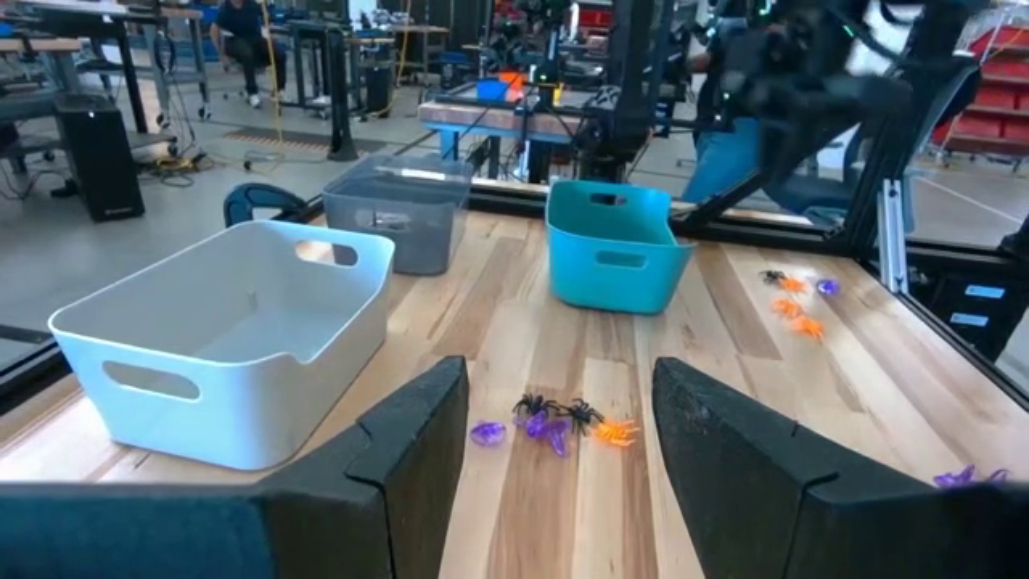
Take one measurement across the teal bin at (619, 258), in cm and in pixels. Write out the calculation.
Physical span: about 12.9 cm
Edge pixels: (550, 240), (690, 255)
Span in pixels = sqrt((690 - 550)^2 + (255 - 240)^2) = 141 px
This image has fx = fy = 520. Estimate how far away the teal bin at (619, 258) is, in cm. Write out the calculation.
Distance = focal length * physical span / span in pixels = 520 * 12.9 / 141 = 47.6 cm
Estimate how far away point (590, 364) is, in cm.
43.2
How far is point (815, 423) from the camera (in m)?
0.386
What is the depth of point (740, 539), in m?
0.073
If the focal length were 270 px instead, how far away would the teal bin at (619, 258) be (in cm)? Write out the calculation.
Distance = focal length * physical span / span in pixels = 270 * 12.9 / 141 = 24.7 cm
